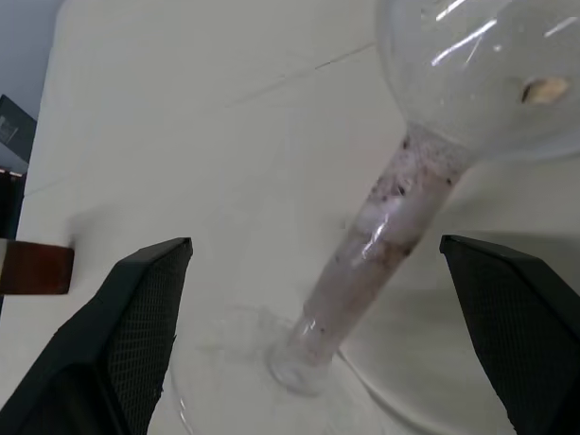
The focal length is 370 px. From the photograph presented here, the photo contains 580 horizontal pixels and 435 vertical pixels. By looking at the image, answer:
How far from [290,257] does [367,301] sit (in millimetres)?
49

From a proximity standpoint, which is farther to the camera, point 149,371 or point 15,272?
point 15,272

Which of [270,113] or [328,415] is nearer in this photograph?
[328,415]

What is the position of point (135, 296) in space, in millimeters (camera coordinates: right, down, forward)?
(-27, 14, 66)

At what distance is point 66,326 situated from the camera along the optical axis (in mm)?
60

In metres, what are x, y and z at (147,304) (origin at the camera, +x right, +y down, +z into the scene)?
(-0.027, 0.016, 0.071)

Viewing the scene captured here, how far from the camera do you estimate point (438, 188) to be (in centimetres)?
10.0

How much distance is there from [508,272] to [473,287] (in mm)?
14

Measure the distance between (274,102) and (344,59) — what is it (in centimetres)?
4.7

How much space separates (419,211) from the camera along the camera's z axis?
0.335 ft

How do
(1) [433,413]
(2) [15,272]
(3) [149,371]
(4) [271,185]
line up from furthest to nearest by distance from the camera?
1. (2) [15,272]
2. (4) [271,185]
3. (1) [433,413]
4. (3) [149,371]

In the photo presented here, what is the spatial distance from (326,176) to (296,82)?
0.205ft

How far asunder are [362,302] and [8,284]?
1.240ft

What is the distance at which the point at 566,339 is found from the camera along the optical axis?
0.06 m

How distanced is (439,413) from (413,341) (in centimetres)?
2.2

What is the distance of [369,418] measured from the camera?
132mm

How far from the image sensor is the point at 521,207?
98 mm

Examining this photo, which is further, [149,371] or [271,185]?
[271,185]

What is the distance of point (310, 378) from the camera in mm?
142

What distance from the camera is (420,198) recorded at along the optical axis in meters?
0.10

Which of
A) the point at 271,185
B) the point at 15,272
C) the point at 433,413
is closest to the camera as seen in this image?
the point at 433,413

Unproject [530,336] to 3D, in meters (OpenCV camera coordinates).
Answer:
(0.044, 0.022, 0.070)

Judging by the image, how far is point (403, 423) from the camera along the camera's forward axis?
4.85 inches
